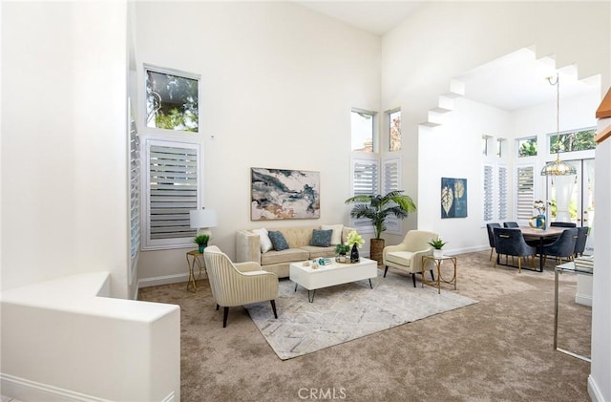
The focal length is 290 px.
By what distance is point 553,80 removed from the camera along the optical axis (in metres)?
6.55

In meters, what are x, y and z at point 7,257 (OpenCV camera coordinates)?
(-2.53, 0.48, 2.42)

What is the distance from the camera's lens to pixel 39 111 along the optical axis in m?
2.56

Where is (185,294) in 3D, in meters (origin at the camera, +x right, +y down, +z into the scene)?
(-1.86, 1.45, 4.42)

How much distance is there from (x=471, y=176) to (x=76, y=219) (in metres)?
8.58

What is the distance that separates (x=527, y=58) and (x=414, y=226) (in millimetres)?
3943

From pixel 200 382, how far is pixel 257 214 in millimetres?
3725

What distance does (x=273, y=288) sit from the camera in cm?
345

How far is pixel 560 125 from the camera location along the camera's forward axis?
25.3 feet

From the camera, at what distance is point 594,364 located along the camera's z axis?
83.5 inches

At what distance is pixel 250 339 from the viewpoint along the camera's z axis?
2.96 meters

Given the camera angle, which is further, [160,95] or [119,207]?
[160,95]

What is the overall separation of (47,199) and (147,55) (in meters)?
3.38

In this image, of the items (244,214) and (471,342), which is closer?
(471,342)

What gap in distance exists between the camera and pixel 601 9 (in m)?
3.68

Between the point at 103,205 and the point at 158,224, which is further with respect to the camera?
the point at 158,224

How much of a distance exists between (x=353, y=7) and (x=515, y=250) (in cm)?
625

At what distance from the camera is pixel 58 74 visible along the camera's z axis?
264 centimetres

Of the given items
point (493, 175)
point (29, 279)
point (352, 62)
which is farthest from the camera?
point (493, 175)

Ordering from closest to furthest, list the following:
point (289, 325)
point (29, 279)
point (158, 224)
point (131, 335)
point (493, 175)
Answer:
point (131, 335) → point (29, 279) → point (289, 325) → point (158, 224) → point (493, 175)

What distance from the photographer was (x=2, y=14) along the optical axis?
240 cm

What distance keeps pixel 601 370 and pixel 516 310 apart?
1954 millimetres

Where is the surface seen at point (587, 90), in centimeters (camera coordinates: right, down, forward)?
(705, -277, 713)
